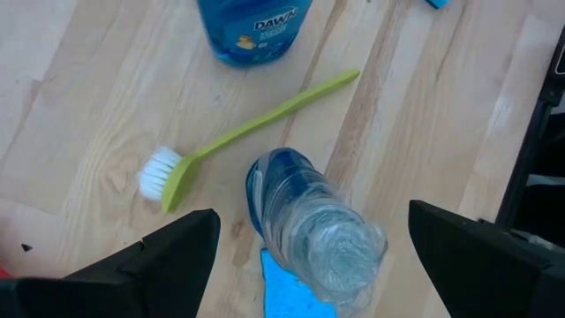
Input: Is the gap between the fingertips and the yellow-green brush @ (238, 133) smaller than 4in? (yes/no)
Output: No
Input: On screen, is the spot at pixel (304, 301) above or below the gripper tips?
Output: Below
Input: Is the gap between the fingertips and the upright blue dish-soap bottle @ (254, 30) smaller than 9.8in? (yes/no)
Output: Yes
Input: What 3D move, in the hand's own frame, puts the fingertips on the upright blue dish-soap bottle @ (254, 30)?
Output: 1.2in left, 2.8in up and 4.0in forward
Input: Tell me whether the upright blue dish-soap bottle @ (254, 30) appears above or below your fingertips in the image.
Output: Above
